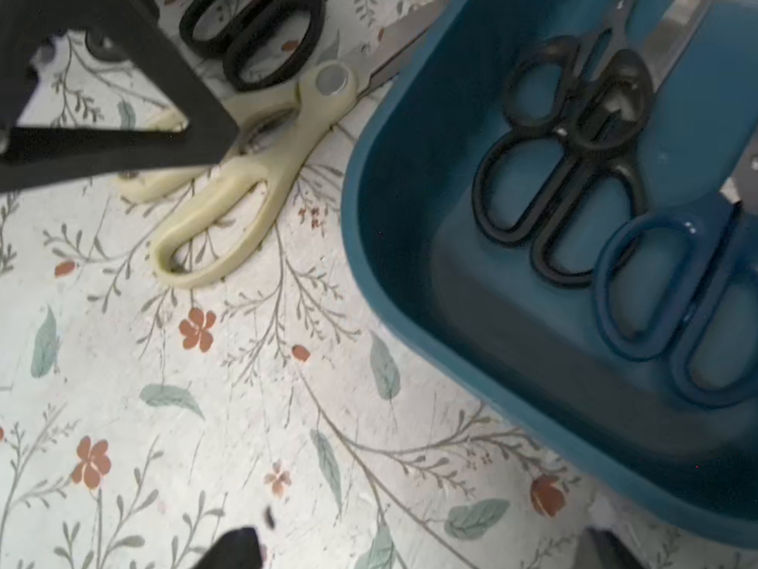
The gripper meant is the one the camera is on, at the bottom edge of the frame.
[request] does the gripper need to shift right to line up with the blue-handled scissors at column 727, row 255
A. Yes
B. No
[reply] A. Yes
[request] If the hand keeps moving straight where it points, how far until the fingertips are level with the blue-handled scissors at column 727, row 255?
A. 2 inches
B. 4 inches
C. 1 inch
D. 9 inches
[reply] B. 4 inches
